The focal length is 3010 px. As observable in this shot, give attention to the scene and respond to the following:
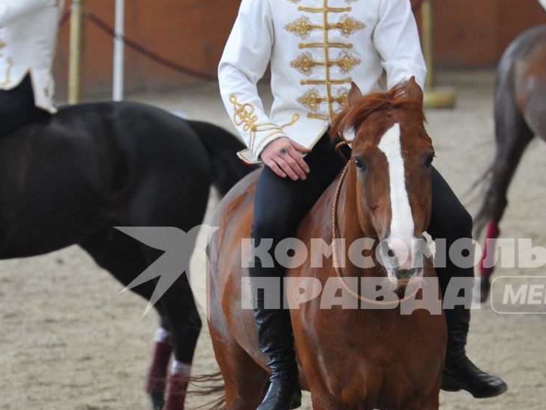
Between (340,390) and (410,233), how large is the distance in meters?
0.87

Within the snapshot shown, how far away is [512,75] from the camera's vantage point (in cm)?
1707

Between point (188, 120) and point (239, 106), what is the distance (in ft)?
13.0

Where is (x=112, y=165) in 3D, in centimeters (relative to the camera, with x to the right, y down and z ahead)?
(-62, -15, 1172)

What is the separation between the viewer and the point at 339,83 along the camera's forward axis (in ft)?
26.4

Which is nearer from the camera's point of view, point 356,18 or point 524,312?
point 356,18

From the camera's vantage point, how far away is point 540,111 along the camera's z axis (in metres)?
16.5

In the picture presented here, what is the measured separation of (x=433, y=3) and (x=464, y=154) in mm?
9388

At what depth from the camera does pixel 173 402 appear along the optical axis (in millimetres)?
11643

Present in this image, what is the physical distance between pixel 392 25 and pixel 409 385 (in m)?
1.14

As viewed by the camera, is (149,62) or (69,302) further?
(149,62)

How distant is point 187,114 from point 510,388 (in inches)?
605

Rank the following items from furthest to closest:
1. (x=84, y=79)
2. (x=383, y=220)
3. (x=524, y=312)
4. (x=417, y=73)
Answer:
(x=84, y=79) → (x=524, y=312) → (x=417, y=73) → (x=383, y=220)

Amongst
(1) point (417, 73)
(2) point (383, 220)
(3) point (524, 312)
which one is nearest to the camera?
(2) point (383, 220)

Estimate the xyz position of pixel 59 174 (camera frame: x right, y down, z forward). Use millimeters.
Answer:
(-817, -118, 11595)

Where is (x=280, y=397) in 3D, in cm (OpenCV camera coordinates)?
(2, 49, 772)

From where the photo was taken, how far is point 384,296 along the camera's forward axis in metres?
7.14

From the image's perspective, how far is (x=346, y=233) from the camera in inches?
284

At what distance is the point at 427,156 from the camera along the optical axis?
6.77 metres

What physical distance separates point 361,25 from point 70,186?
374 centimetres

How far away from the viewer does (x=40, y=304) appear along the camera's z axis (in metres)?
15.9

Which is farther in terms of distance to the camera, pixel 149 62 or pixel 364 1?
pixel 149 62

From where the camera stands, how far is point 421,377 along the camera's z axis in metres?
7.34
